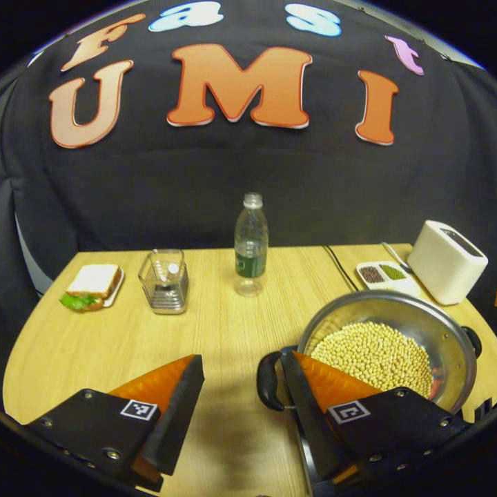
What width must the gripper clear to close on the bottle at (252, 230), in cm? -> 6.2 cm
